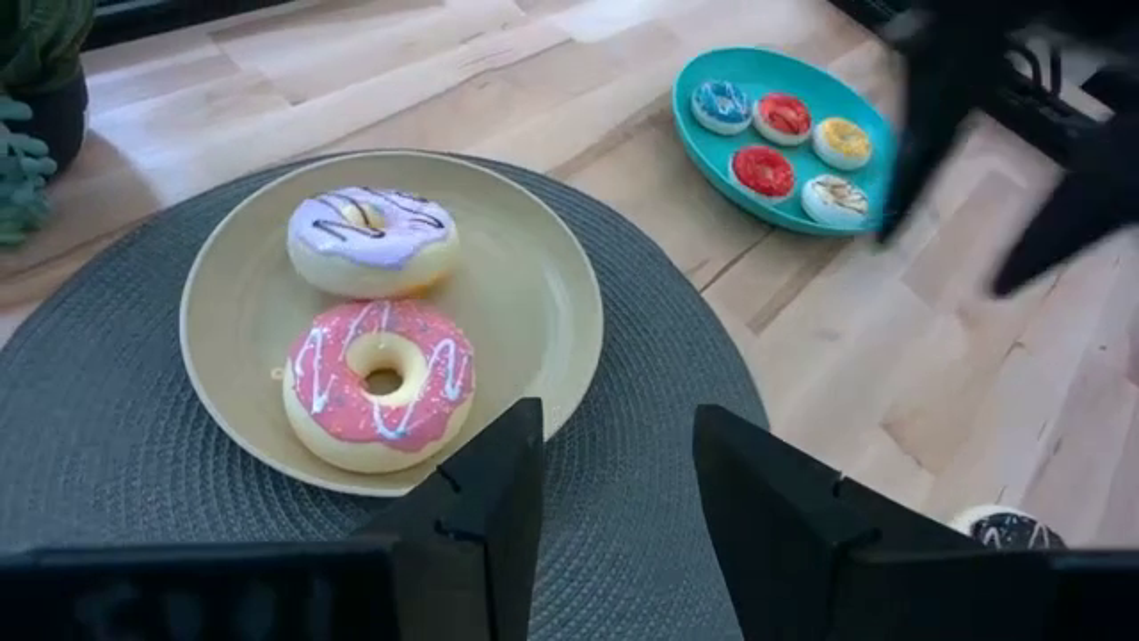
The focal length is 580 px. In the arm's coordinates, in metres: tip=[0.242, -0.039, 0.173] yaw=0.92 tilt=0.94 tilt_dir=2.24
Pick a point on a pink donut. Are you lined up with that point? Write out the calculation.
Pink donut: pixel (374, 433)
Going straight down, the gripper lands at: (469, 569)
Offset right in the picture ≈ -0.049 m
Offset up in the picture ≈ 0.046 m
Picture right, in the arm's axes = (cos(yaw), sin(yaw)) = (cos(0.92), sin(0.92)) = (0.606, 0.796)
Picture up, in the arm's axes = (-sin(yaw), cos(yaw)) = (-0.796, 0.606)
Move = offset right * picture right + offset up * picture up = -0.049 * (0.606, 0.796) + 0.046 * (-0.796, 0.606) = (-0.066, -0.011) m
Target = tip + move = (0.242, -0.039) + (-0.066, -0.011) = (0.176, -0.050) m
Distance to move = sqrt((-0.066)^2 + (-0.011)^2) = 0.067 m
Lined up (within 0.02 m)? 0.067 >= 0.02, so no
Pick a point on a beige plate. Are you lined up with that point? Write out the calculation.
Beige plate: pixel (520, 294)
Going straight down, the gripper lands at: (469, 569)
Offset right in the picture ≈ 0.014 m
Offset up in the picture ≈ 0.144 m
Picture right, in the arm's axes = (cos(yaw), sin(yaw)) = (cos(0.92), sin(0.92)) = (0.606, 0.796)
Picture up, in the arm's axes = (-sin(yaw), cos(yaw)) = (-0.796, 0.606)
Move = offset right * picture right + offset up * picture up = 0.014 * (0.606, 0.796) + 0.144 * (-0.796, 0.606) = (-0.106, 0.098) m
Target = tip + move = (0.242, -0.039) + (-0.106, 0.098) = (0.136, 0.059) m
Distance to move = sqrt((-0.106)^2 + 0.098^2) = 0.144 m
Lined up (within 0.02 m)? 0.144 >= 0.02, so no
